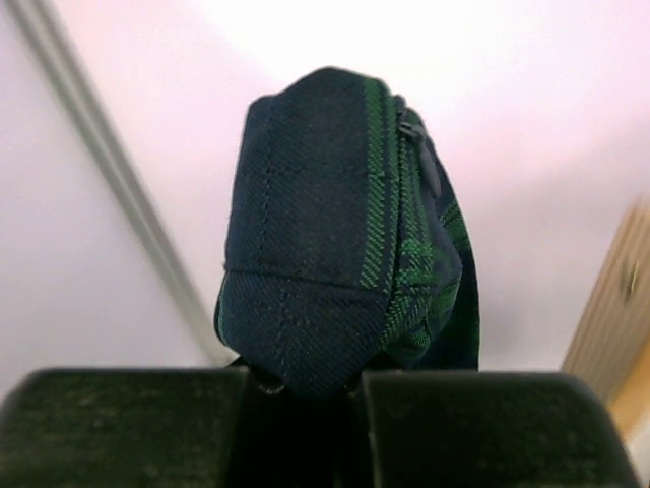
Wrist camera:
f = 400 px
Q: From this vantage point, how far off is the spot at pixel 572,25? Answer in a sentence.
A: It's 34.9 cm away.
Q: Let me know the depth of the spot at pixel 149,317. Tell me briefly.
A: Estimated at 60.7 cm.
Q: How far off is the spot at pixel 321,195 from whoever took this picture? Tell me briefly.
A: Maybe 7.6 cm.
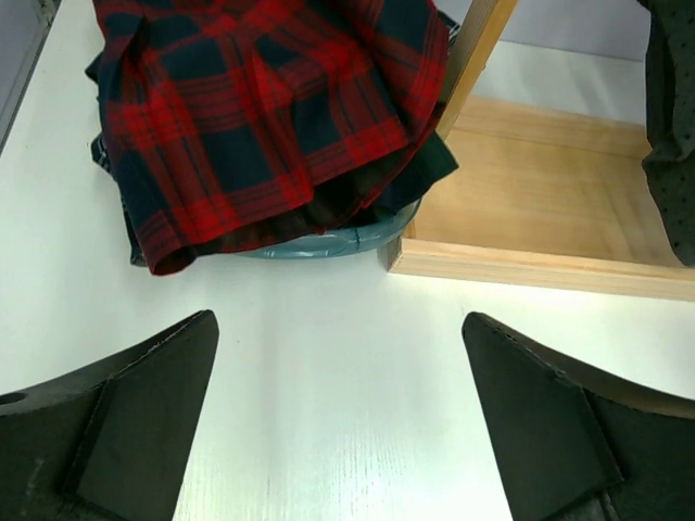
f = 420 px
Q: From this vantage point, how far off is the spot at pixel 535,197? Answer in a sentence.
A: It's 54.3 cm away.
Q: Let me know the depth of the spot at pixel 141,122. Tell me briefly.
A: Estimated at 27.0 cm.
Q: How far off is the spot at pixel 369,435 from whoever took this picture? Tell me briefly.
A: Maybe 38.2 cm.
